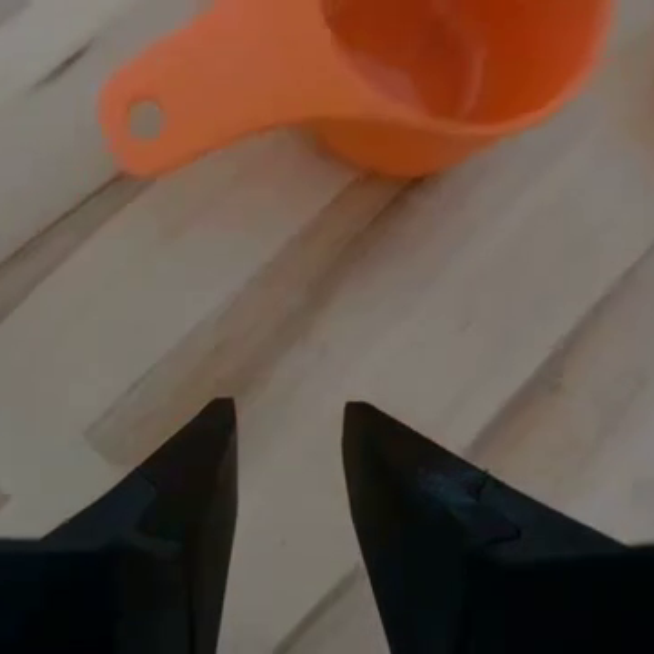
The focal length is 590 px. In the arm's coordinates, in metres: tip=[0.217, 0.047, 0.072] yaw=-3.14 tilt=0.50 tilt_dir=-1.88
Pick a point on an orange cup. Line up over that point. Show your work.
Orange cup: pixel (411, 79)
Going straight down, the gripper lands at: (237, 423)
Offset right in the picture ≈ 0.059 m
Offset up in the picture ≈ 0.119 m
Picture right, in the arm's axes = (cos(yaw), sin(yaw)) = (cos(-3.14), sin(-3.14)) = (-1.000, -0.002)
Picture up, in the arm's axes = (-sin(yaw), cos(yaw)) = (0.002, -1.000)
Move = offset right * picture right + offset up * picture up = 0.059 * (-1.000, -0.002) + 0.119 * (0.002, -1.000) = (-0.059, -0.119) m
New position = tip + move = (0.217, 0.047) + (-0.059, -0.119) = (0.158, -0.072) m
Length of the move = sqrt((-0.059)^2 + (-0.119)^2) = 0.133 m
Lined up before moving (within 0.02 m)? 0.133 >= 0.02, so no
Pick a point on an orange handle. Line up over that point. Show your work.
Orange handle: pixel (226, 84)
Going straight down, the gripper lands at: (237, 423)
Offset right in the picture ≈ -0.010 m
Offset up in the picture ≈ 0.088 m
Picture right, in the arm's axes = (cos(yaw), sin(yaw)) = (cos(-3.14), sin(-3.14)) = (-1.000, -0.002)
Picture up, in the arm's axes = (-sin(yaw), cos(yaw)) = (0.002, -1.000)
Move = offset right * picture right + offset up * picture up = -0.010 * (-1.000, -0.002) + 0.088 * (0.002, -1.000) = (0.010, -0.088) m
New position = tip + move = (0.217, 0.047) + (0.010, -0.088) = (0.227, -0.041) m
Length of the move = sqrt(0.010^2 + (-0.088)^2) = 0.089 m
Lined up before moving (within 0.02 m)? 0.089 >= 0.02, so no
